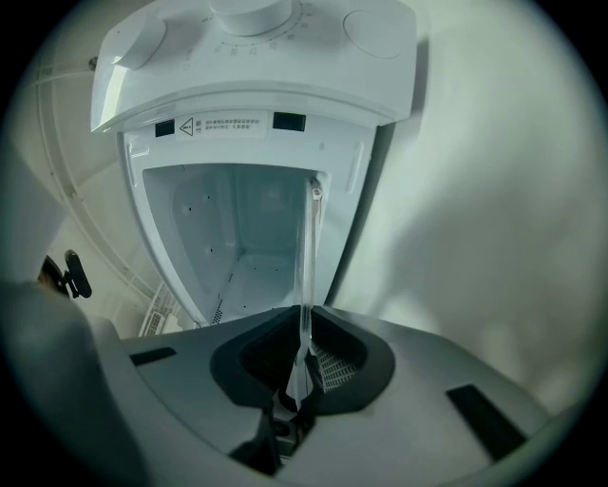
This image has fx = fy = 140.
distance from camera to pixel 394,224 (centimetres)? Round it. approx. 10cm
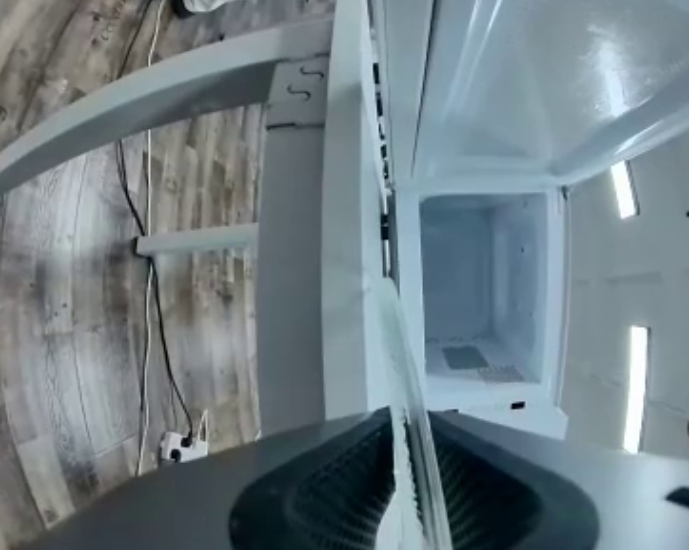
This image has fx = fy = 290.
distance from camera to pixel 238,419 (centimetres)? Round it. approx. 118cm
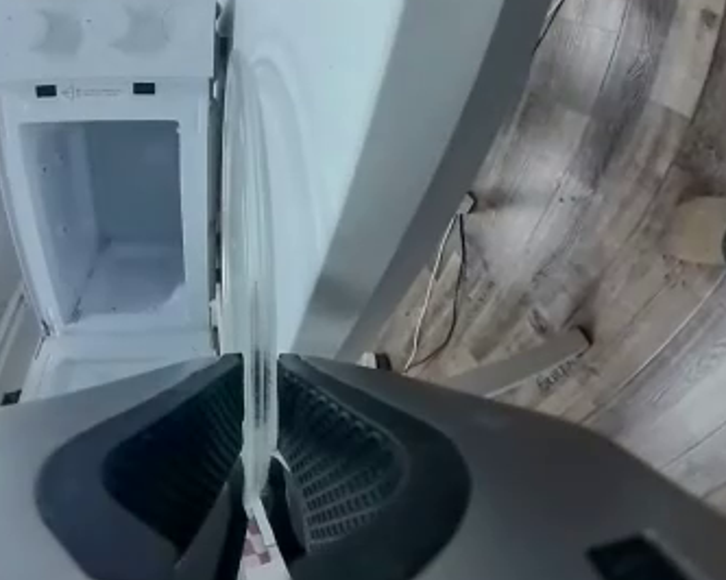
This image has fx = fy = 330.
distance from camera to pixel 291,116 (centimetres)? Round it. approx. 11cm
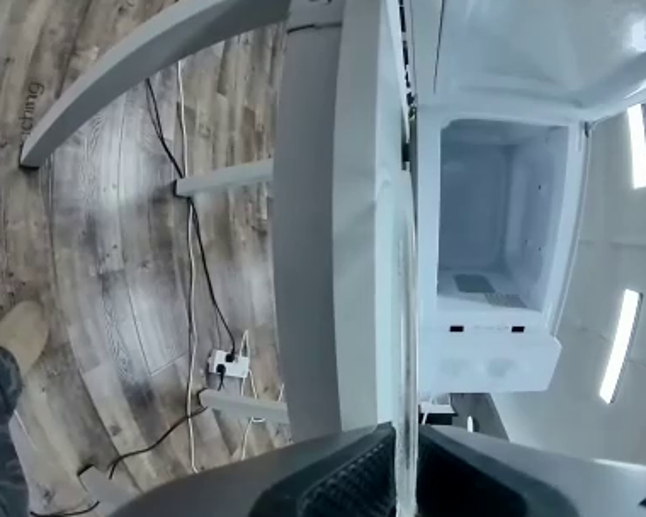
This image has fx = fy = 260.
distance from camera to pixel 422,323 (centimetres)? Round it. approx. 36cm
